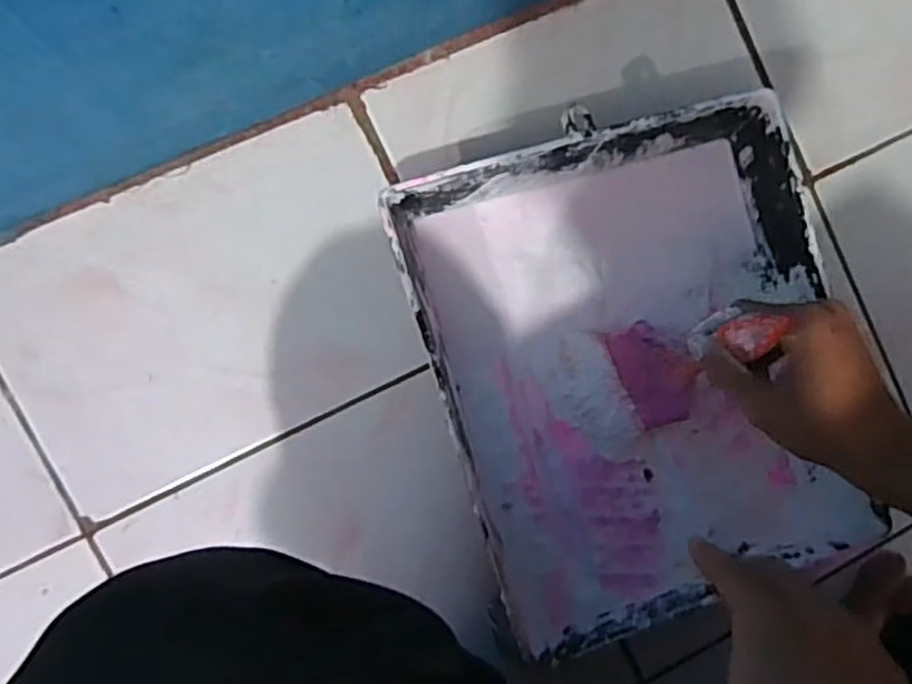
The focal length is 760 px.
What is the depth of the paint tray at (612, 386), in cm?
54.8
